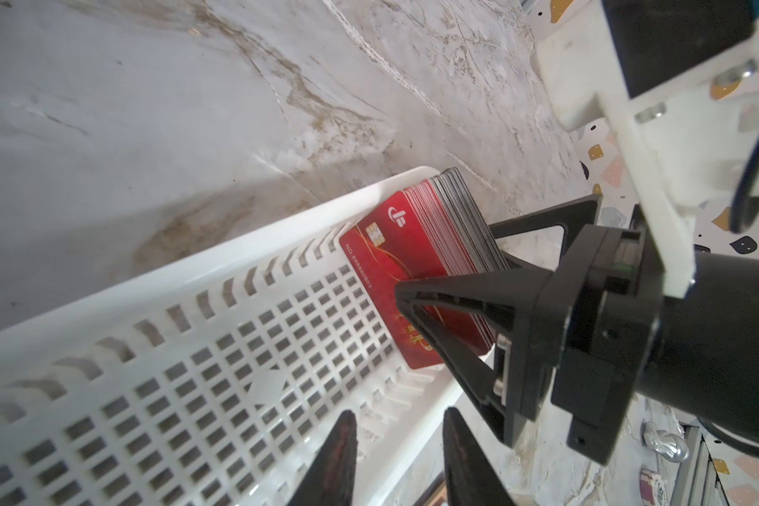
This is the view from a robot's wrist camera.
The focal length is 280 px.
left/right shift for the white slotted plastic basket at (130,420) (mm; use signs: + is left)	96
